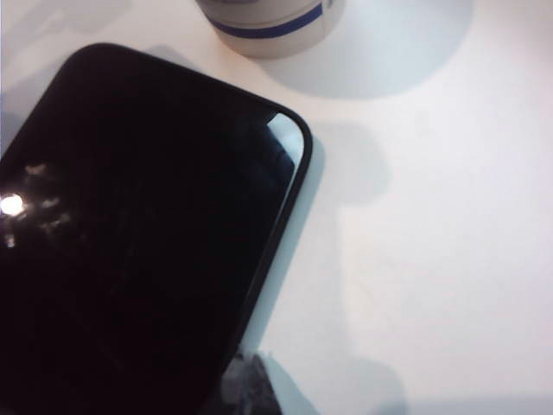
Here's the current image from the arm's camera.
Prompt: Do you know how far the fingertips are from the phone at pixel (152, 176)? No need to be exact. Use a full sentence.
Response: The phone at pixel (152, 176) lies roughly 6cm from the fingertips.

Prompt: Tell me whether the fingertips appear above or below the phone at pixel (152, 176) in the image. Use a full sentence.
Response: The fingertips appear below the phone at pixel (152, 176) in the image.

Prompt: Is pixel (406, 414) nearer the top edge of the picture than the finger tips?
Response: No.

